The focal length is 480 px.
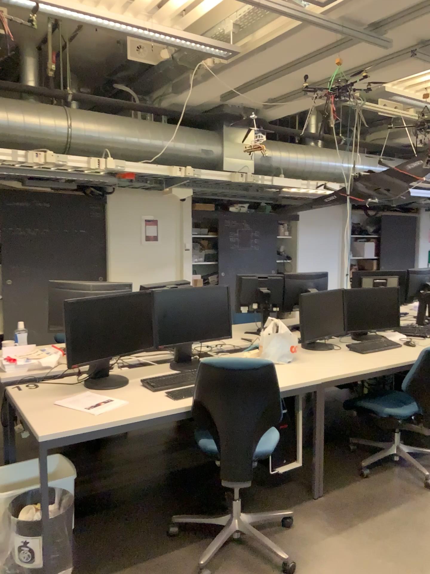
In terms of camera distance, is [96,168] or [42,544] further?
[96,168]

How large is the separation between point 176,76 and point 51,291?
215 cm

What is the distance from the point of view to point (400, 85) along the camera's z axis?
381 cm

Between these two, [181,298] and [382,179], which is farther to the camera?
[382,179]

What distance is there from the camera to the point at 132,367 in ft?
9.55

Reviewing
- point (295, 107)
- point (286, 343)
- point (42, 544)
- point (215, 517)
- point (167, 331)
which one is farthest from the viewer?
point (295, 107)

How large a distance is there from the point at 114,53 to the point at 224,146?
131 cm

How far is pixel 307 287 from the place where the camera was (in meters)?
4.36

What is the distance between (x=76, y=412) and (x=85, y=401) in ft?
0.49

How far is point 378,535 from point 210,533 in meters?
0.87

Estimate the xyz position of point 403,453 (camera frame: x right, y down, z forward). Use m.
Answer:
(1.28, 1.14, 3.26)

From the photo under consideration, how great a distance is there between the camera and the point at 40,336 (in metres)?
3.65

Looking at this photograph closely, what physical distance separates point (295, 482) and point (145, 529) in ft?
3.33

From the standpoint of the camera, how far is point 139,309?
280 centimetres

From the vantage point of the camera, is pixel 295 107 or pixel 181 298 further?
pixel 295 107

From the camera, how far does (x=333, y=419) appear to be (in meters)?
4.05

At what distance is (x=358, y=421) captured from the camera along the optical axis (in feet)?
12.0

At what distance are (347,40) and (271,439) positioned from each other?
2.50m

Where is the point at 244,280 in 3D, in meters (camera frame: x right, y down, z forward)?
(0.25, -0.05, 4.29)

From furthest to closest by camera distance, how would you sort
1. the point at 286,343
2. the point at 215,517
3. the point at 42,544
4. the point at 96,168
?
the point at 96,168 → the point at 286,343 → the point at 215,517 → the point at 42,544

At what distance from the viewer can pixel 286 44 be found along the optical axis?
10.7 feet

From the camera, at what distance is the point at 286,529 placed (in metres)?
2.52

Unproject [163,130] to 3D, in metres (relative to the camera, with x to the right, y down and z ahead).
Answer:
(-0.48, -1.43, 4.40)
